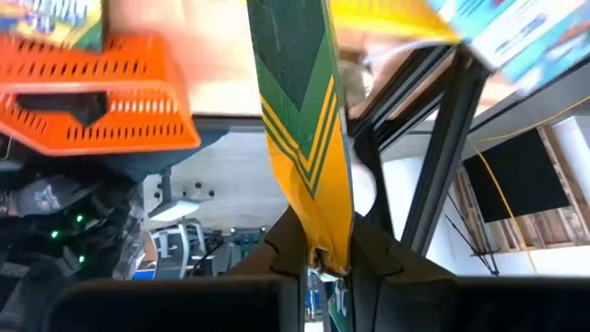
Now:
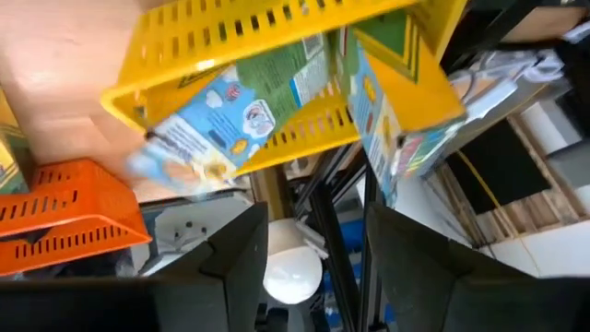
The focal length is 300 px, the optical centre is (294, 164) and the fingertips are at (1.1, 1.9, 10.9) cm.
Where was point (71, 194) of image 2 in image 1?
[141, 61]
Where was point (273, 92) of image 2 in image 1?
out of view
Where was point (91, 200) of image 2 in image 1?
[162, 71]
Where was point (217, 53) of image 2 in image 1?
out of view
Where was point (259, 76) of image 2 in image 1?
out of view
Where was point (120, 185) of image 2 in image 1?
[181, 78]
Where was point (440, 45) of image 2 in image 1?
out of view
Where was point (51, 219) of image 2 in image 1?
[120, 80]
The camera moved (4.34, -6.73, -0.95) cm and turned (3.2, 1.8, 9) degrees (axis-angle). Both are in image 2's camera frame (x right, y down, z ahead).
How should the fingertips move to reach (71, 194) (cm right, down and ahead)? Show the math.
Match in image 1: (141, 61)
Lens distortion: small
Without the rotation = (141, 61) rotated by (-3.2, -1.8, -9) degrees = (118, 104)
Disparity in y = 104 - 194 = -90 px
Pixels from centre = 104 - 164 = -60 px
Depth = (focal length × move down - pixels from centre × move ahead) / disparity = (300 × (-6.73) - (-60) × (-0.95)) / (-90) = (-2019 - 57) / (-90) = -2076 / (-90) = 23.1 cm
Right of the camera = (x - centre x) × depth / focal length = (71 - 294) × 23.1 / 300 = -17.2 cm
Down from the camera = (y - centre y) × depth / focal length = (194 - 164) × 23.1 / 300 = 2.3 cm
Offset = (right, down, depth) - fingertips = (-17.2, 2.3, 23.1) - (1.1, 1.9, 10.9) = (-18.3, 0.4, 12.2) cm
Is that point where the fingertips would close? no
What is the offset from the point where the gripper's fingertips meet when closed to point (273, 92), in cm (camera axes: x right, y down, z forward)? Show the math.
Match in image 1: out of view, so can't triangulate
Estimated depth ≈ 16.4 cm
Right of the camera = (x - centre x) × depth / focal length = (273 - 294) × 16.4 / 300 = -1.1 cm
Down from the camera = (y - centre y) × depth / focal length = (92 - 164) × 16.4 / 300 = -3.9 cm
Offset = (right, down, depth) - fingertips = (-1.1, -3.9, 16.4) - (1.1, 1.9, 10.9) = (-2.2, -5.8, 5.5) cm
Is that point where the fingertips would close? no
